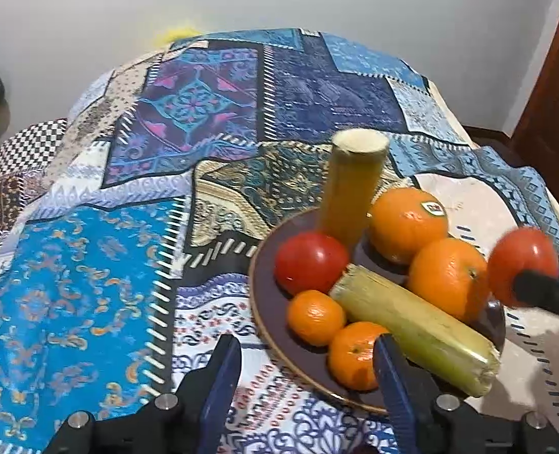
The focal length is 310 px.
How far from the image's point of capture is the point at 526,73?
4.754 feet

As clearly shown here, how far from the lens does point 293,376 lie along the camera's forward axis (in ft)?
0.552

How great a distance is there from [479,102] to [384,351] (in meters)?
2.144

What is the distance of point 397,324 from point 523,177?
0.924 ft

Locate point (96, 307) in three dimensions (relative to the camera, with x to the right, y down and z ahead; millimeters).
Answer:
(-136, 54, 197)

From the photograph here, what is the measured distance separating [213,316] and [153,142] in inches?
10.60

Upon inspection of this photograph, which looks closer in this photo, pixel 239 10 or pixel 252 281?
pixel 252 281

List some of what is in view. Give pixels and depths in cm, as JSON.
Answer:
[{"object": "red tomato", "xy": [519, 253], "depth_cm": 12.5}]

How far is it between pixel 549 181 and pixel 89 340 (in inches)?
89.25

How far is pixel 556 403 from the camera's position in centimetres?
13.6

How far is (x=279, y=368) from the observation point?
0.568 ft

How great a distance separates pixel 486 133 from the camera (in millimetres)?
1808

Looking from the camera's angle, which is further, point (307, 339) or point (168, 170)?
point (168, 170)

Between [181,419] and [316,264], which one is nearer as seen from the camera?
[181,419]

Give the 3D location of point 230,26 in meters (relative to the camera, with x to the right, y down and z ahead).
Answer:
(-0.219, -0.830, 1.097)

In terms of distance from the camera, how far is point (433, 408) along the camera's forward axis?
65 millimetres

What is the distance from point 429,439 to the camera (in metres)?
0.057

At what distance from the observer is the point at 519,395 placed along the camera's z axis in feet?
0.484
